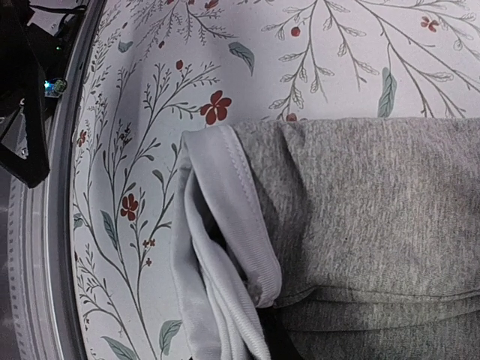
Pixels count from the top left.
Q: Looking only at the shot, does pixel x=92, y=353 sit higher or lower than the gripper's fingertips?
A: lower
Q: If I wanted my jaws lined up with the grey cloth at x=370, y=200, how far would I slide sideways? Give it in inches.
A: right by 1.7
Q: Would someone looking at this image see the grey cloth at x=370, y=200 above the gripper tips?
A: yes
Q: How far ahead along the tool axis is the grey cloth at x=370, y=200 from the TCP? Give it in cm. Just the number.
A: 0.6
